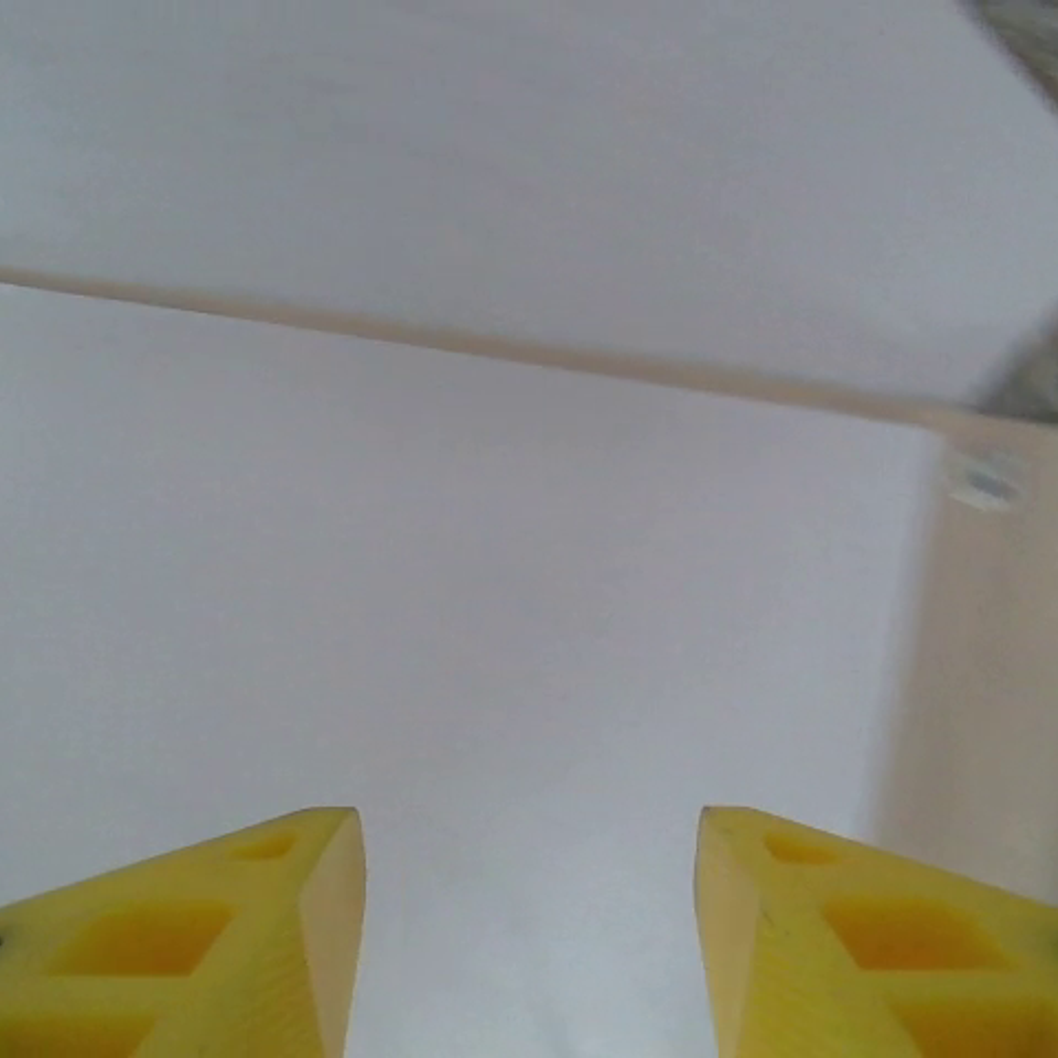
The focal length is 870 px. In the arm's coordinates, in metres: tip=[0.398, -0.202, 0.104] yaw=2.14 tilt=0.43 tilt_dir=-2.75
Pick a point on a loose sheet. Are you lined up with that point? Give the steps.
Loose sheet: at (463, 177)
Where the gripper would land: (497, 695)
Offset right in the picture ≈ -0.006 m
Offset up in the picture ≈ 0.104 m
Picture right, in the arm's axes = (cos(yaw), sin(yaw)) = (cos(2.14), sin(2.14)) = (-0.539, 0.842)
Picture up, in the arm's axes = (-sin(yaw), cos(yaw)) = (-0.842, -0.539)
Move = offset right * picture right + offset up * picture up = -0.006 * (-0.539, 0.842) + 0.104 * (-0.842, -0.539) = (-0.084, -0.061) m
Target = tip + move = (0.398, -0.202) + (-0.084, -0.061) = (0.314, -0.263) m
Length of the move = sqrt((-0.084)^2 + (-0.061)^2) = 0.104 m
Lined up (within 0.02 m)? 0.104 >= 0.02, so no
